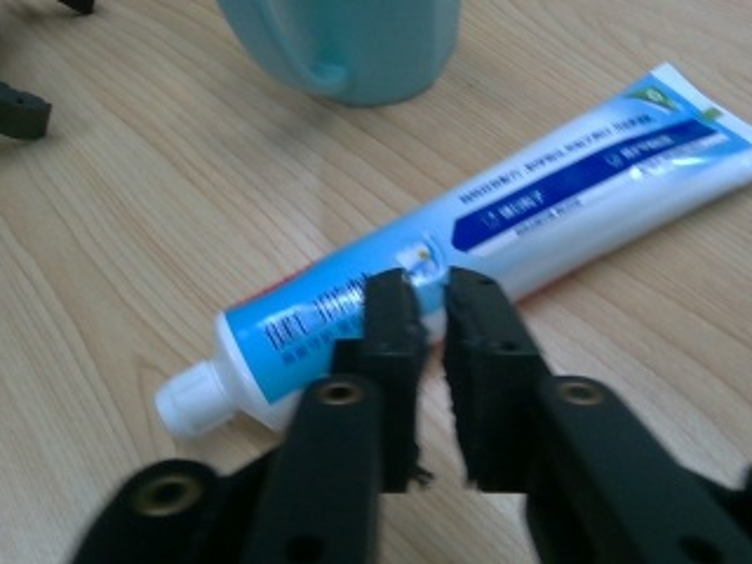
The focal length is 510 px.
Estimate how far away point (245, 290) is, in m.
0.183
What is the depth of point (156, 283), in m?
0.190
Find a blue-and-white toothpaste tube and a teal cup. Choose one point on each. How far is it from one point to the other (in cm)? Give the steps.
Blue-and-white toothpaste tube: at (497, 247), depth ≈ 14.4 cm
Teal cup: at (356, 48), depth ≈ 18.8 cm
Difference across the image ≈ 8.7 cm
Depth difference = 18.8 − 14.4 = 4.4 cm
Straight-line distance = √(difference across the image² + depth difference²) = √(8.7² + 4.4²) = 9.7 cm
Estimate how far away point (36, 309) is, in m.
0.192
